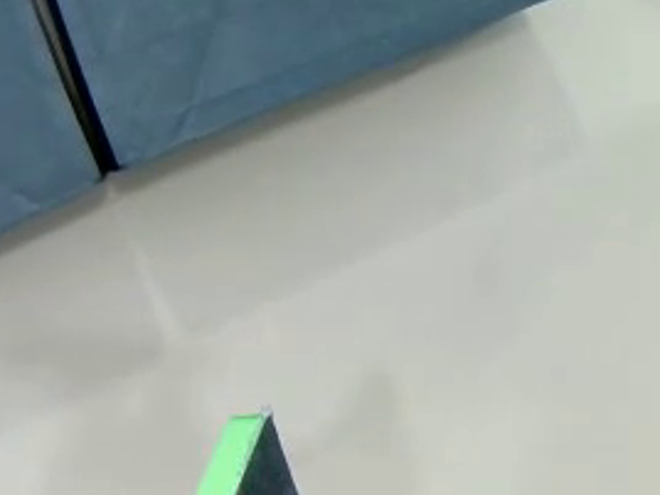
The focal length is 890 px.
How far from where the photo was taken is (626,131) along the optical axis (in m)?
0.436

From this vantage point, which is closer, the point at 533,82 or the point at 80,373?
the point at 80,373

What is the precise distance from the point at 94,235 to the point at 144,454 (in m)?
0.097

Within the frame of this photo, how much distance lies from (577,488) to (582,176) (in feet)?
0.505

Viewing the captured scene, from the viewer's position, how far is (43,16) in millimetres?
336

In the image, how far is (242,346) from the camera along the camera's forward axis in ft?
1.287

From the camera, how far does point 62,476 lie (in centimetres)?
37.2

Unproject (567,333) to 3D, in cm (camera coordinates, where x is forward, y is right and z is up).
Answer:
(41.4, 11.2, -4.2)

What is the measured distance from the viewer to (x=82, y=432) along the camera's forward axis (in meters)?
0.376

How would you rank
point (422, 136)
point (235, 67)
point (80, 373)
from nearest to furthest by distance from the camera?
point (235, 67) → point (80, 373) → point (422, 136)

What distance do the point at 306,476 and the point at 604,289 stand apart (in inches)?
6.64

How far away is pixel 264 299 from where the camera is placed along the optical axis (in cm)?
39.7

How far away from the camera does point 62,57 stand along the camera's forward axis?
0.339m

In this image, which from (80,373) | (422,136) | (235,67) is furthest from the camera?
(422,136)

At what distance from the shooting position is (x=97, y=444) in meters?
0.376

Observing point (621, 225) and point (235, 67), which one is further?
point (621, 225)

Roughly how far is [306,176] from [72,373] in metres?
0.138

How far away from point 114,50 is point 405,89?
150mm

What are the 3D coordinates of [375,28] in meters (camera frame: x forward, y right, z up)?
(0.356, 0.017, 0.089)

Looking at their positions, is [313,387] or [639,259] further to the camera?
[639,259]

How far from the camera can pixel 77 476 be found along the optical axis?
14.67 inches

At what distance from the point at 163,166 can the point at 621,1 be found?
0.834 ft

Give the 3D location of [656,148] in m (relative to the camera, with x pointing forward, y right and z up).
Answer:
(0.436, 0.167, 0.050)
